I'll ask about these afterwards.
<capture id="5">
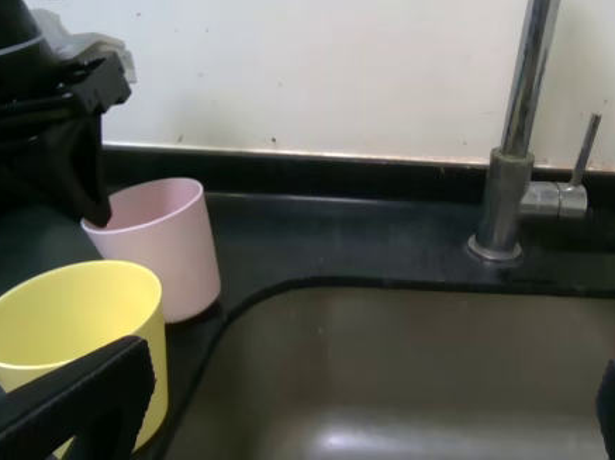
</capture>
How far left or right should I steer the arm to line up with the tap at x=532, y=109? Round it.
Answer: right 4 in
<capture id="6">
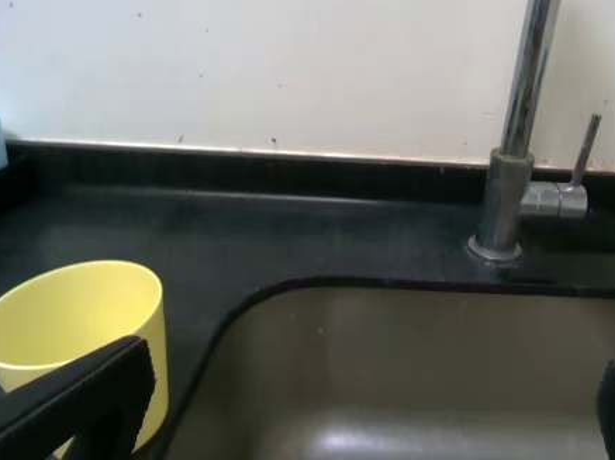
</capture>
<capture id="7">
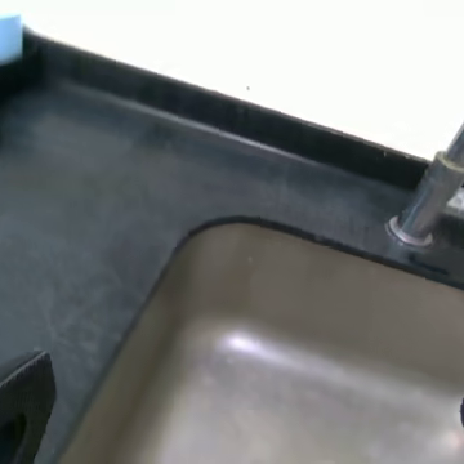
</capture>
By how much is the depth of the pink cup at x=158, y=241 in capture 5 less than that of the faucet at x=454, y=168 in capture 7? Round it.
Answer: 4 in
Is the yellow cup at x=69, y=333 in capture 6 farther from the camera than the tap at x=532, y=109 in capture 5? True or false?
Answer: false
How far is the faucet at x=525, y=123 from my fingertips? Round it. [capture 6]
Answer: 11 in
